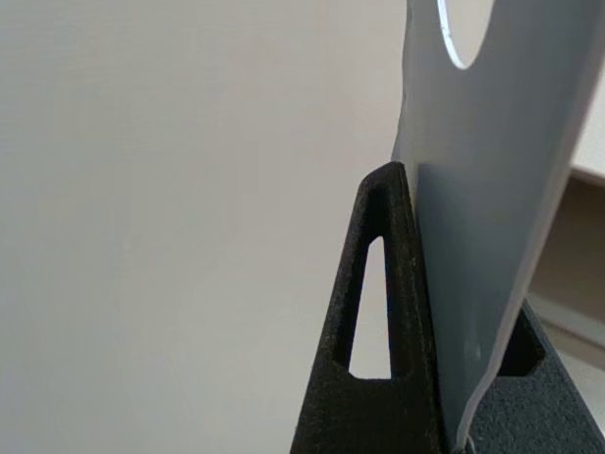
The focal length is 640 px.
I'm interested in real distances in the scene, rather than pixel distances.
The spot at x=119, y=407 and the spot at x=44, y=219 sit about 138 mm from each other.
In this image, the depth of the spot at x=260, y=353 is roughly 511 mm.
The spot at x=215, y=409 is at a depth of 476 mm.
